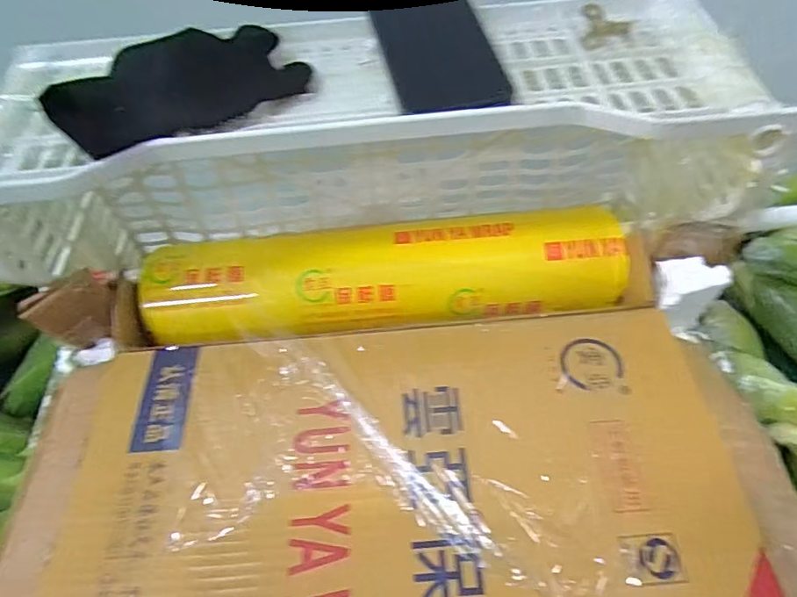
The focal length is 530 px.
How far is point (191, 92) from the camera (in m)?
0.33
